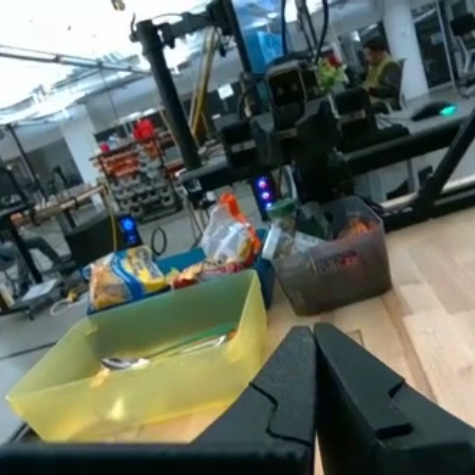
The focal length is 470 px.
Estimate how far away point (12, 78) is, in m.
4.851
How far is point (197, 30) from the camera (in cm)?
116.9
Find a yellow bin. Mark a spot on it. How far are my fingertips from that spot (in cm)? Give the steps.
Where the fingertips would meet: at (309, 344), depth ≈ 11.0 cm
Yellow bin: at (79, 402), depth ≈ 44.5 cm
Forward = object depth − fingertip depth = 44.5 − 11.0 = 33.5 cm
Right of the fingertips ≈ -19.0 cm
Down from the fingertips ≈ 11.6 cm
Total distance = √(forward² + right² + down²) = √(33.5² + (-19.0)² + 11.6²) = 40.2 cm
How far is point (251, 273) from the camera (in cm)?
57.3
